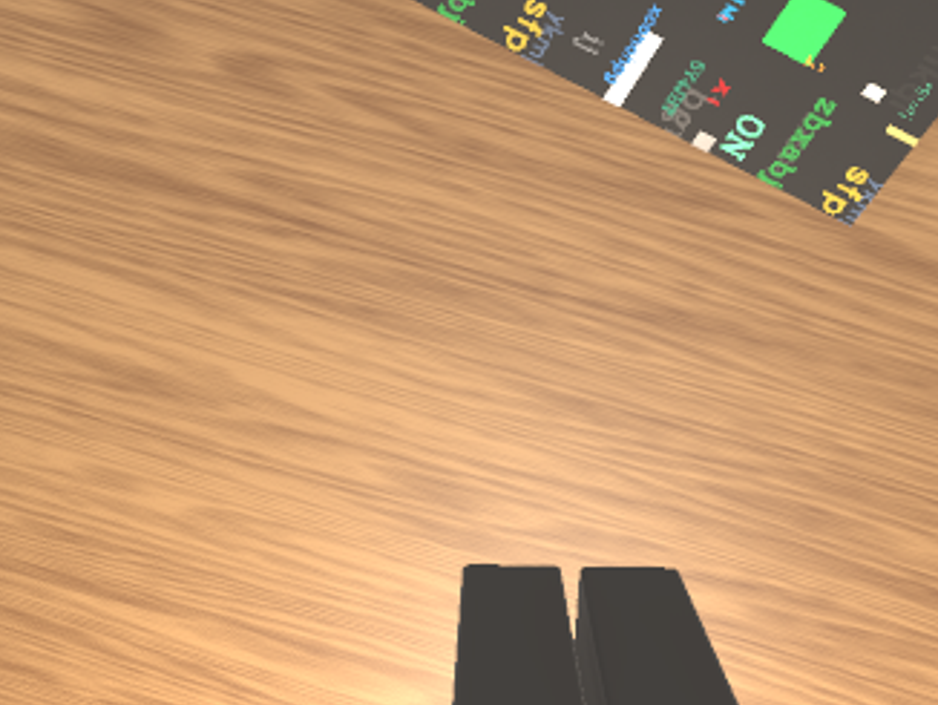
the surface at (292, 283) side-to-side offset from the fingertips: Left 4.3 cm.
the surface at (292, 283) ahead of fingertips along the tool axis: 33.2 cm.
